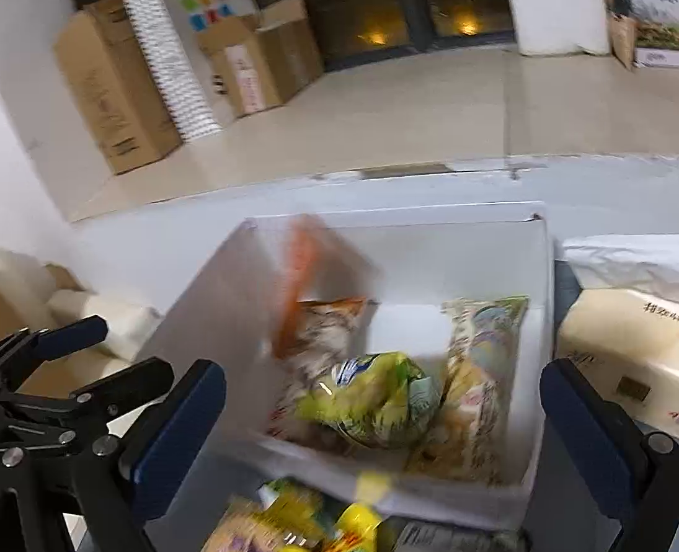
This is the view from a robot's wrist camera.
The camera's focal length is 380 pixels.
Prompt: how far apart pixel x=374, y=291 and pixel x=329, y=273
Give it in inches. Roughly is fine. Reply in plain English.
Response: The distance separating pixel x=374, y=291 and pixel x=329, y=273 is roughly 2 in.

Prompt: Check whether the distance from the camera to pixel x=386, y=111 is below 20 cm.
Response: No.

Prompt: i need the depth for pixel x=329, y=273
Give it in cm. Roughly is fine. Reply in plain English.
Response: Pixel x=329, y=273 sits 39 cm from the camera.

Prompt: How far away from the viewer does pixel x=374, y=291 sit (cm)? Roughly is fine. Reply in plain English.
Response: In this image, the depth of pixel x=374, y=291 is roughly 38 cm.

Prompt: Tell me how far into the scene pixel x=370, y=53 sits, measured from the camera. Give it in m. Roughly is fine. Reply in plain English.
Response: The depth of pixel x=370, y=53 is 0.77 m.

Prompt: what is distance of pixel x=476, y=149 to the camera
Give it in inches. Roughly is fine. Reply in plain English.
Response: The estimated depth of pixel x=476, y=149 from the camera is 13 in.

